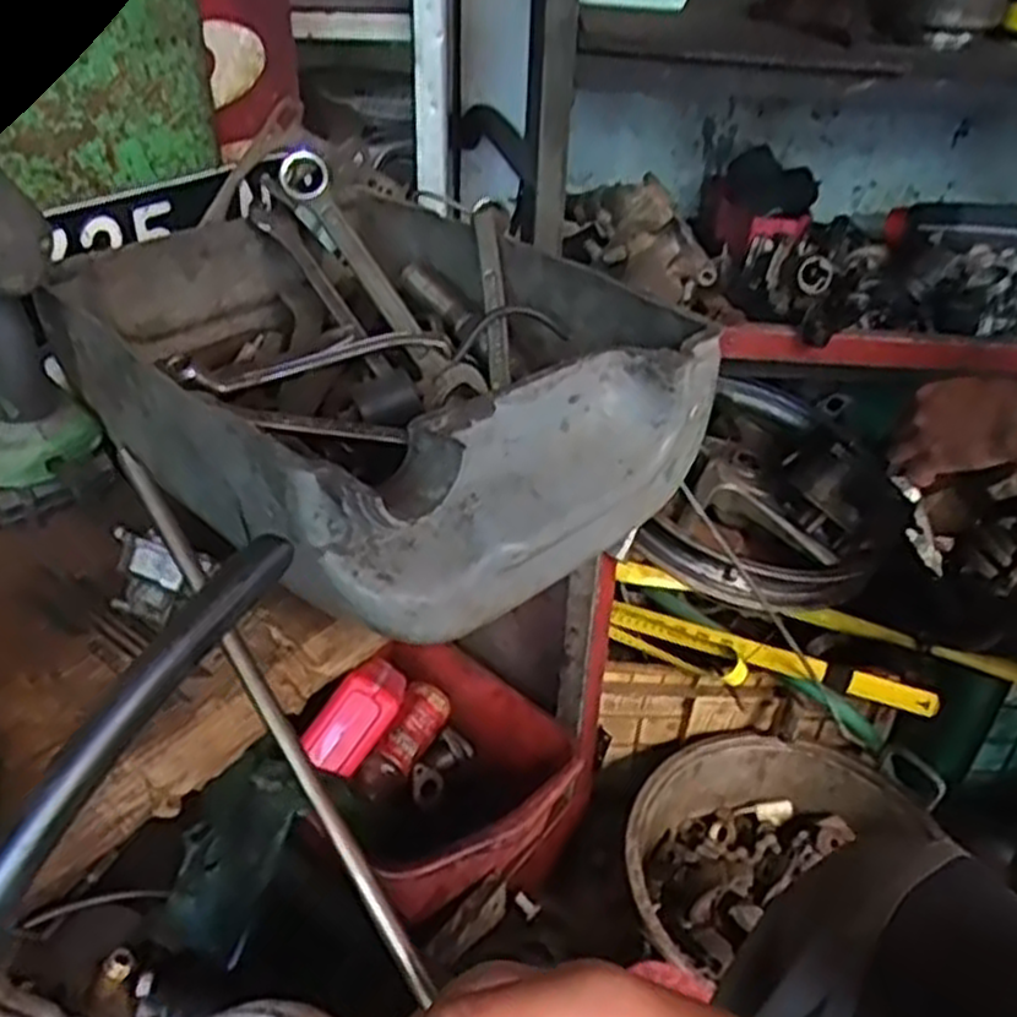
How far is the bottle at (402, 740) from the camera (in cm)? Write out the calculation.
Endpoints: (437, 687), (370, 799)
True size ~ 13.4 cm
Apparent size = sqrt((437 - 370)**2 + (799 - 687)**2) = 131 px
Focal length ~ 940 px
Distance from the camera = focal length * true size / apparent size = 940 * 13.4 / 131 = 96.2 cm
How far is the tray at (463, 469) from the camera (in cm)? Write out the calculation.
Endpoints: (34, 290), (695, 461)
True size ~ 44.7 cm
Apparent size = sqrt((695 - 34)**2 + (461 - 290)**2) = 683 px
Distance from the camera = focal length * true size / apparent size = 940 * 44.7 / 683 = 61.5 cm
